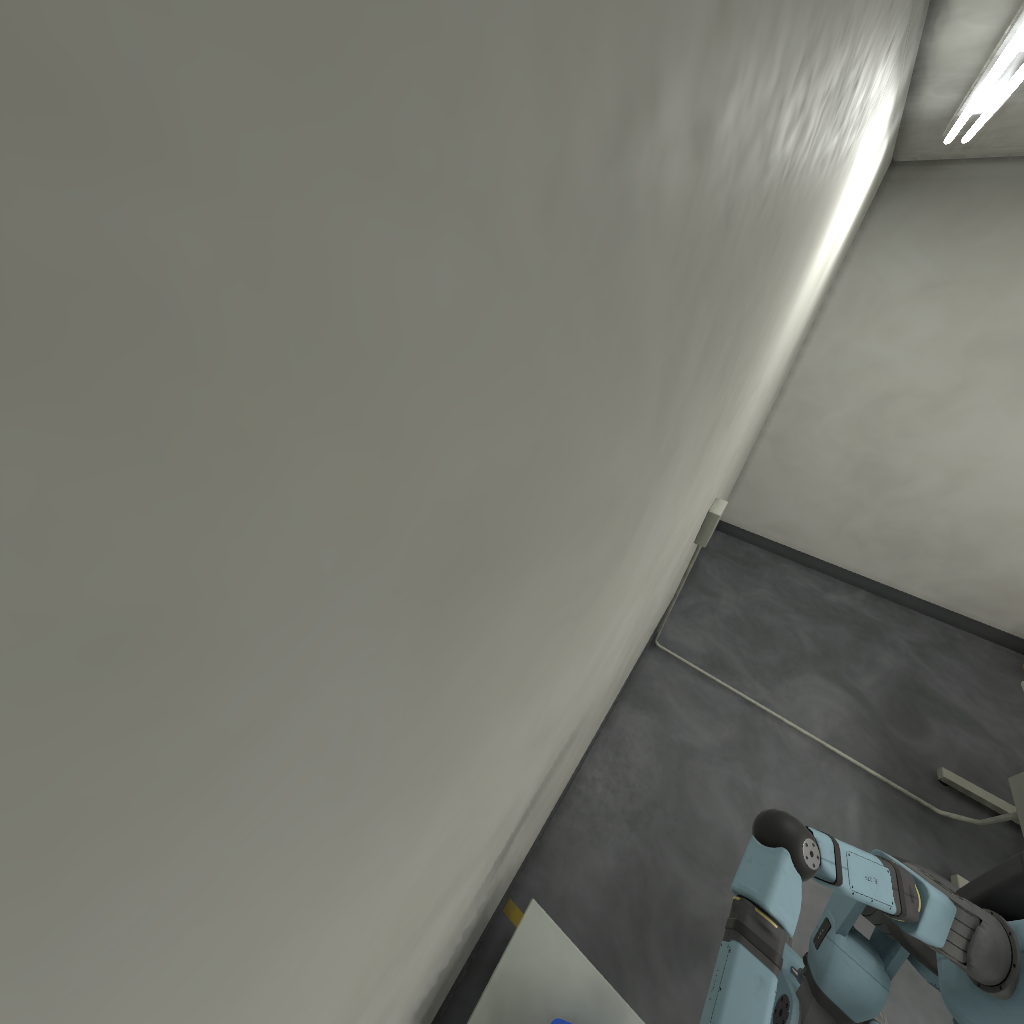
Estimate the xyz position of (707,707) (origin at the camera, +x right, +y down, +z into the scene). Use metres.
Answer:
(1.212, 1.212, 2.270)

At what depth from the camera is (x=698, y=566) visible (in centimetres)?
325.7

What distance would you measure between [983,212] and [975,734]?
2971mm

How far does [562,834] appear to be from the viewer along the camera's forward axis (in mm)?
1759

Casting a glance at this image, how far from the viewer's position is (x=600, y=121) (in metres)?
0.154

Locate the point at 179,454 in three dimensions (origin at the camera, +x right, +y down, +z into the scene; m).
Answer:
(-0.080, -0.014, 0.088)

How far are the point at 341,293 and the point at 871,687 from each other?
11.699 ft

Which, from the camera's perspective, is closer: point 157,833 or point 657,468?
point 157,833

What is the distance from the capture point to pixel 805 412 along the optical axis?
2.825 metres

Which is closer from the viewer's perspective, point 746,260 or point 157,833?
point 157,833

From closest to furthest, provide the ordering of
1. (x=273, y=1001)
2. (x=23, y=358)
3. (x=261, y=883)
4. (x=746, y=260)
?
(x=23, y=358)
(x=261, y=883)
(x=273, y=1001)
(x=746, y=260)

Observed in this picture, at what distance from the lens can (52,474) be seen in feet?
0.241

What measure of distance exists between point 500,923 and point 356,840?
196.5 centimetres

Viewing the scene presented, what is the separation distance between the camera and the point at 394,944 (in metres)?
0.437

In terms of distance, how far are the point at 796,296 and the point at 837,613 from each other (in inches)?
115.65

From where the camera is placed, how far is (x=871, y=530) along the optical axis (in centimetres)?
290.2

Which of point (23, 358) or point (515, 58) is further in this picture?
point (515, 58)

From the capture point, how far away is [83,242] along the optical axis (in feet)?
0.214

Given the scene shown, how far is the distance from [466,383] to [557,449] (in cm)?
10.5

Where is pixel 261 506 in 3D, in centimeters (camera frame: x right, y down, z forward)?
(-7.4, -0.2, 10.8)

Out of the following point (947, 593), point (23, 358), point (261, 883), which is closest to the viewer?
point (23, 358)

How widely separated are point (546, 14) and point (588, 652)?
727 millimetres

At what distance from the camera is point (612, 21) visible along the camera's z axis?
0.137 m
